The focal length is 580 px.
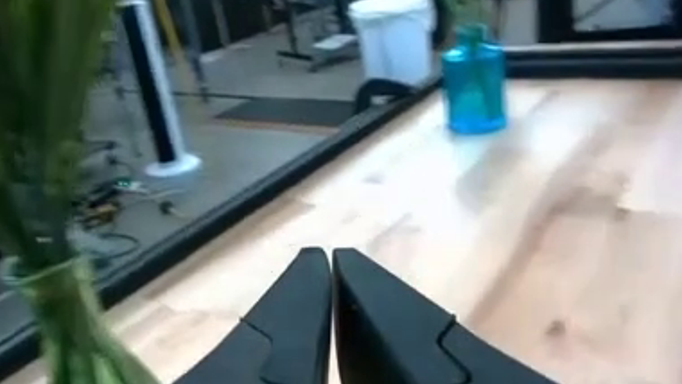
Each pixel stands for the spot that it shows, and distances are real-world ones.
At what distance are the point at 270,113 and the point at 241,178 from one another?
1.045 m

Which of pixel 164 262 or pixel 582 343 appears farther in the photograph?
pixel 164 262

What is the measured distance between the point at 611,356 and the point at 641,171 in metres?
0.232

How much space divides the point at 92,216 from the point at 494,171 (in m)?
2.535

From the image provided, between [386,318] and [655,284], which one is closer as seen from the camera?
[386,318]

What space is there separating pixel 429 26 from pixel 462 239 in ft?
9.863

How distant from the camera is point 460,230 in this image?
0.452 m

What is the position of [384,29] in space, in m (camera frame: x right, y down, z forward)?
(0.242, -0.929, 3.332)

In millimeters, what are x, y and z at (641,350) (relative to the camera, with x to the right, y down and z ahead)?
(151, 80, 315)

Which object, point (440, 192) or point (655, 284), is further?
point (440, 192)

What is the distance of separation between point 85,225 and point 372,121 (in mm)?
2305

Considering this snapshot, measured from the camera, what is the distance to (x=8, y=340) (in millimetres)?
367

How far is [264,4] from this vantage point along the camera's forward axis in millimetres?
5392

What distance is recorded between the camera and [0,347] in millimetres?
361

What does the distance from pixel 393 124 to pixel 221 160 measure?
2.558m

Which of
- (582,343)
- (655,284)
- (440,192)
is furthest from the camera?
(440,192)

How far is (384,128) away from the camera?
0.688m

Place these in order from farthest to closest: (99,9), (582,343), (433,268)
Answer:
(433,268) → (582,343) → (99,9)

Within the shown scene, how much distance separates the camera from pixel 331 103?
12.528ft

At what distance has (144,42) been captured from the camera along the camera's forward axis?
2802 millimetres

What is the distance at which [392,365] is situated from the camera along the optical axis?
0.069m

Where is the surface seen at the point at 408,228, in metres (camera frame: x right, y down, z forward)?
(0.051, 0.028, 0.465)

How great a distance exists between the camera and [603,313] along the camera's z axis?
1.134 ft
